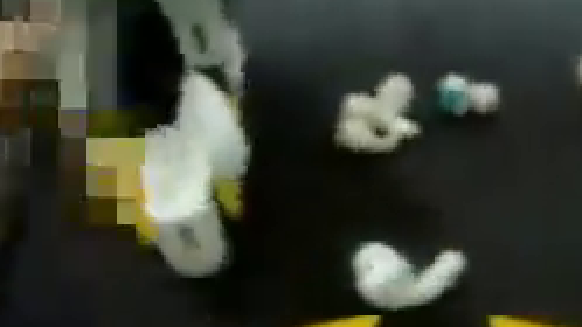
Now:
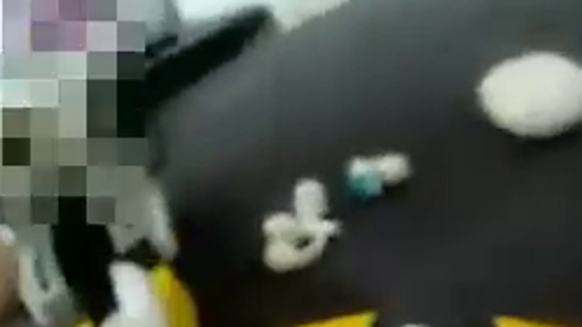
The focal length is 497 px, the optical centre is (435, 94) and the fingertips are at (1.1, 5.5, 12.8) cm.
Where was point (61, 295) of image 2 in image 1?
[106, 97]
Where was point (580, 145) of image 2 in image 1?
out of view
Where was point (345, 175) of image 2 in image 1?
[436, 86]
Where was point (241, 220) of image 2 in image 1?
[318, 94]
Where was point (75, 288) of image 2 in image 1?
[125, 92]
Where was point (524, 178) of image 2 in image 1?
out of view
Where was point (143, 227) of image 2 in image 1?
[218, 56]
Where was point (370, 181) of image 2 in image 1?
[459, 99]
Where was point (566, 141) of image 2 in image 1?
out of view
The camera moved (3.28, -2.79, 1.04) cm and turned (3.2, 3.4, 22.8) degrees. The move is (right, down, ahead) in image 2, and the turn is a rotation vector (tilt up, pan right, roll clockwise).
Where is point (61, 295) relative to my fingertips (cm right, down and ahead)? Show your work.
In image 1: (106, 97)
Lens distortion: too large to triangulate
Depth ≈ 16.3 cm
Right of the camera ≈ -16.8 cm
Down from the camera ≈ 9.1 cm
From the fingertips = (right, down, depth) − fingertips = (-16.8, 9.1, 16.3) − (1.1, 5.5, 12.8) = (-17.9, 3.6, 3.5) cm
Between the fingers? no
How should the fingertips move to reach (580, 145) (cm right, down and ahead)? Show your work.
In image 1: out of view, so can't triangulate
Depth ≈ 21.2 cm
Right of the camera ≈ 6.4 cm
Down from the camera ≈ 2.3 cm
From the fingertips = (right, down, depth) − fingertips = (6.4, 2.3, 21.2) − (1.1, 5.5, 12.8) = (5.3, -3.2, 8.4) cm
Between the fingers? no
